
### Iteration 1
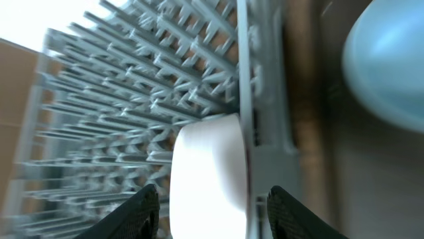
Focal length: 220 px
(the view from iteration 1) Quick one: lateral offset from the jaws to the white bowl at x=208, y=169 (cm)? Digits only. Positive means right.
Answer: -0.2

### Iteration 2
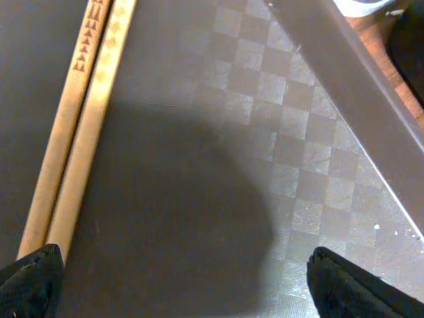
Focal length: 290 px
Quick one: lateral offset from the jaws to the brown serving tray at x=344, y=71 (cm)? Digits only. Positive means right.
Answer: 6.8
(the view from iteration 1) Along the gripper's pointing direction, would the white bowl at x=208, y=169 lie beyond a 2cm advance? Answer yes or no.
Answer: yes
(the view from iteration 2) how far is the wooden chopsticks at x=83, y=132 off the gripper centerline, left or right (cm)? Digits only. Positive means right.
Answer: -3.9
